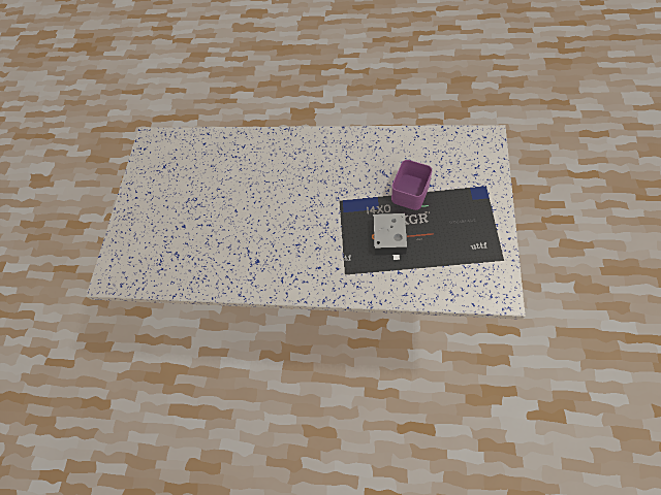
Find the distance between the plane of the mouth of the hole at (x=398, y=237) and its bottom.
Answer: About 0.6 inches.
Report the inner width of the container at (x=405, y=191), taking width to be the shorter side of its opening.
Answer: About 3.0 inches.
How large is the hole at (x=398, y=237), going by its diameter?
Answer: About 0.8 inches.
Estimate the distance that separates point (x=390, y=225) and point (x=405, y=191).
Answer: About 5.3 inches.
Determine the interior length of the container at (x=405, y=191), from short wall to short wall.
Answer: About 3.6 inches.
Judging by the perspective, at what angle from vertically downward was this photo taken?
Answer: About 25 degrees.
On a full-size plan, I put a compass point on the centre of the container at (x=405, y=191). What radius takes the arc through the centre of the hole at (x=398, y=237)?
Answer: About 6.2 inches.
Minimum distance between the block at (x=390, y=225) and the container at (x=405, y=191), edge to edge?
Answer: About 1.6 inches.
